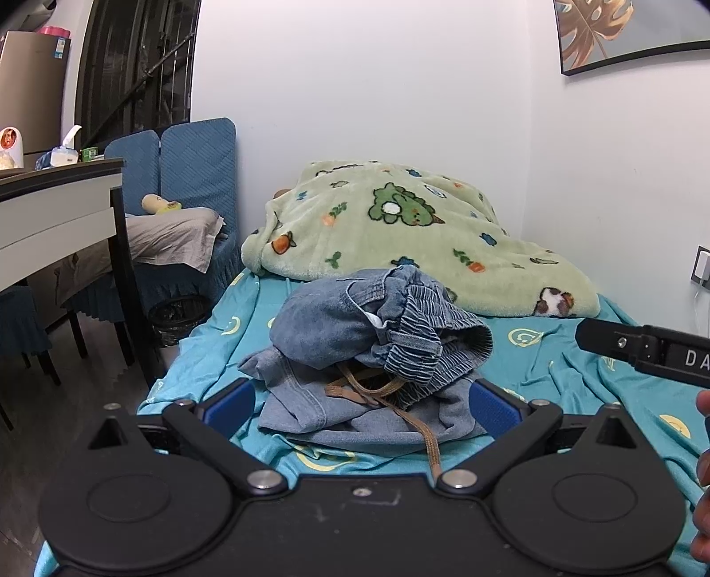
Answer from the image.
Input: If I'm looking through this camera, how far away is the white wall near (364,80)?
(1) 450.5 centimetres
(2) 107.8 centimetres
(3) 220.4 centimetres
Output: (2) 107.8 centimetres
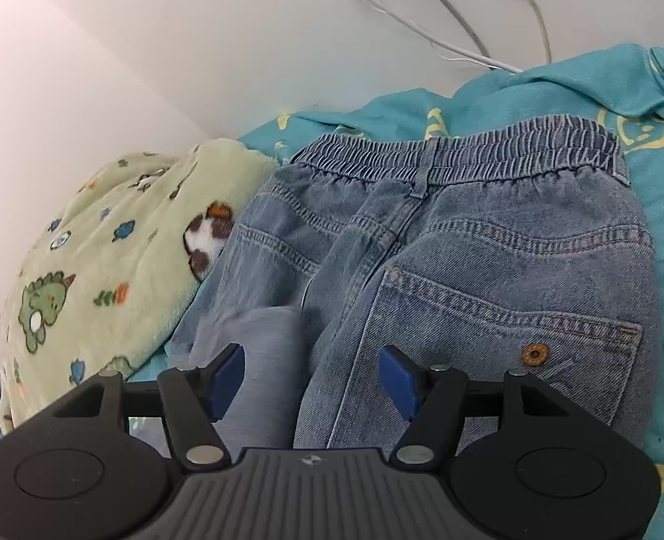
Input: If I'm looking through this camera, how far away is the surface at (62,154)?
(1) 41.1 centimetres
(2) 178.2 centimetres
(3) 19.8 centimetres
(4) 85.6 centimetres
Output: (4) 85.6 centimetres
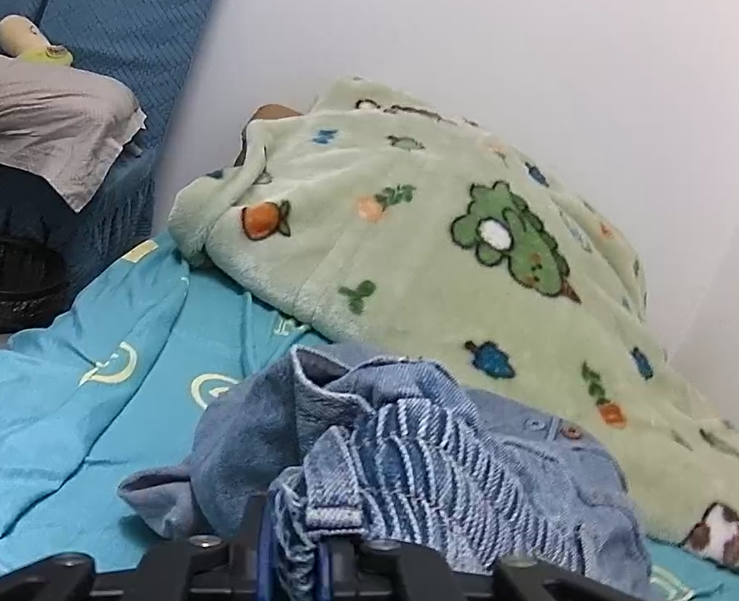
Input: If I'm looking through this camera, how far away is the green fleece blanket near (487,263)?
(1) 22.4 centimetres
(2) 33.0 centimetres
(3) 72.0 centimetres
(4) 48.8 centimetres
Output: (3) 72.0 centimetres
